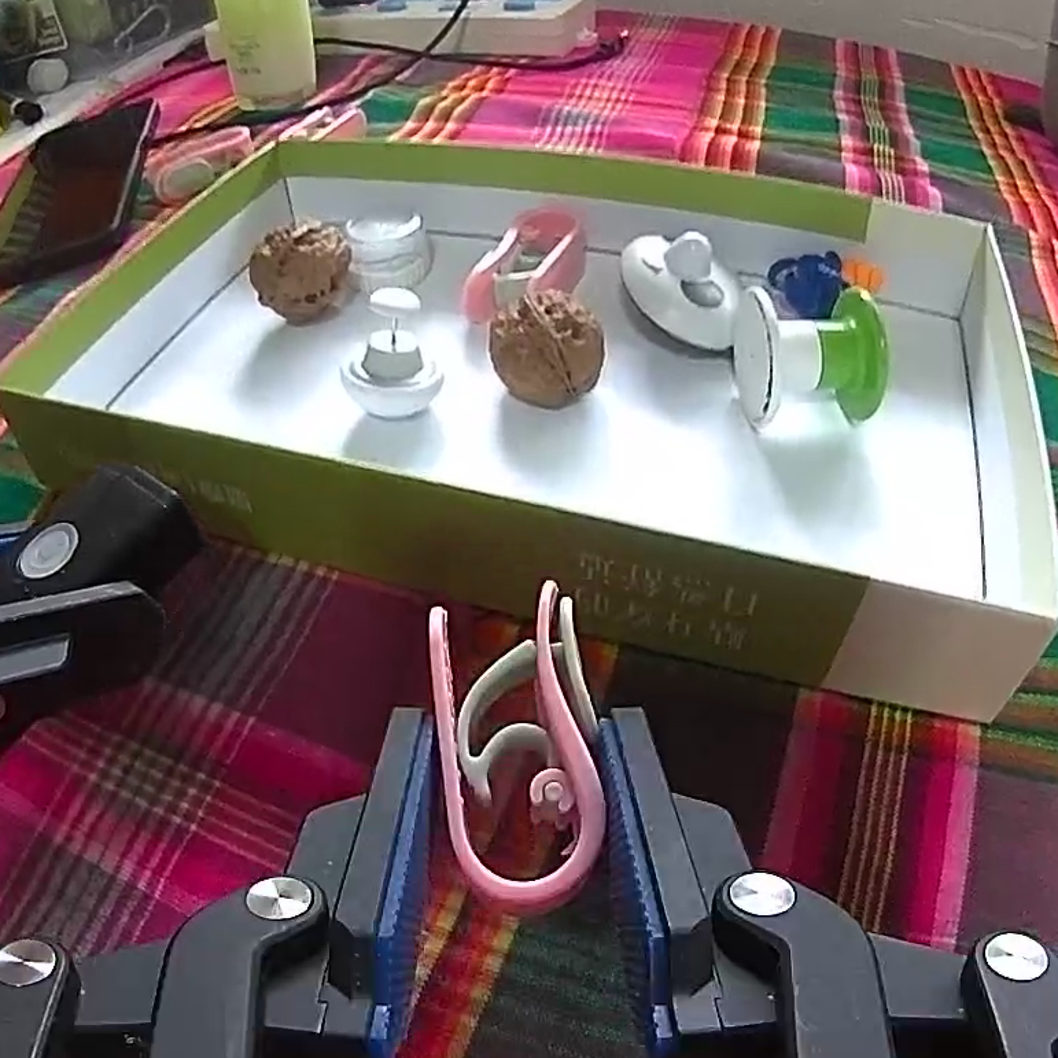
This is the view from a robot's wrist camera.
Question: I'd like to know the width of the walnut seen at 548,343. I need it in centimetres. Format: JSON
Answer: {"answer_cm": 2.8}

Question: i need the depth for the walnut seen at 548,343
I need it in centimetres. Format: JSON
Answer: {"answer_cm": 19.9}

Question: Which has more distance from the camera: the green box seen at 951,529 or the pink clip seen at 548,250? Format: JSON
Answer: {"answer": "pink clip"}

